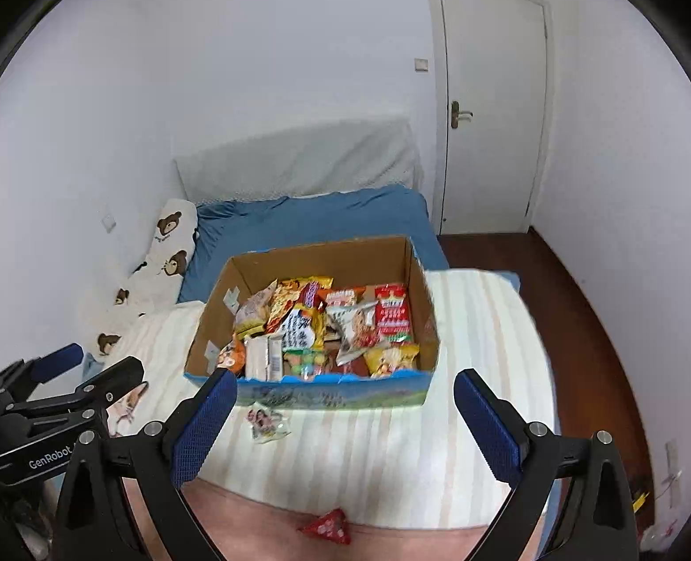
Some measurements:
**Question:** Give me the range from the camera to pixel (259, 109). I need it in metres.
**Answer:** 1.34

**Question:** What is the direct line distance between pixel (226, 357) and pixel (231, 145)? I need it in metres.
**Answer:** 1.51

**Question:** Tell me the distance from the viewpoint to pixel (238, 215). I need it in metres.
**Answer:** 1.56

